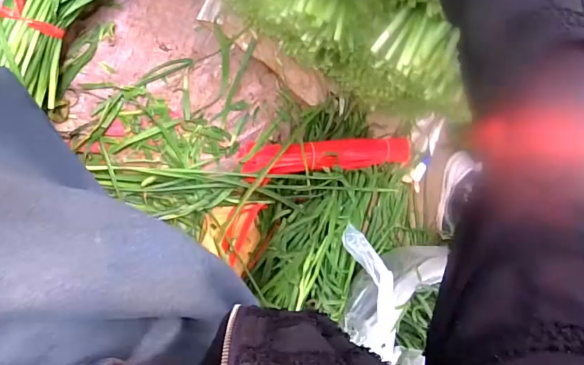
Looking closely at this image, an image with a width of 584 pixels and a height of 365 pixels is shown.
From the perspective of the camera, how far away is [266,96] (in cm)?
64.2

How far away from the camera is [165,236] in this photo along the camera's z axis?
0.757 feet

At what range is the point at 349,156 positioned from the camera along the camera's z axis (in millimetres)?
743

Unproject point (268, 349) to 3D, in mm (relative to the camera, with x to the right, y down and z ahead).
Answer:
(-7, 69, 171)

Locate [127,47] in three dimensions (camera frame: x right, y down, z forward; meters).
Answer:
(-0.202, -0.175, 0.499)

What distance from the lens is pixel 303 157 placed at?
26.90 inches

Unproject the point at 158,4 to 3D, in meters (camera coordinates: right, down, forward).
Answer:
(-0.161, -0.233, 0.503)

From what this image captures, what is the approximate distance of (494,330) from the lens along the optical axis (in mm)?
141

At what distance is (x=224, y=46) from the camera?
1.866 ft

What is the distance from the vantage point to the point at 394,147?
2.601ft

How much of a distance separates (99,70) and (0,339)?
0.416 m

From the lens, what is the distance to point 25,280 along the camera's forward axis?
14.6cm

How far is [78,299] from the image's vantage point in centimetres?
16.7
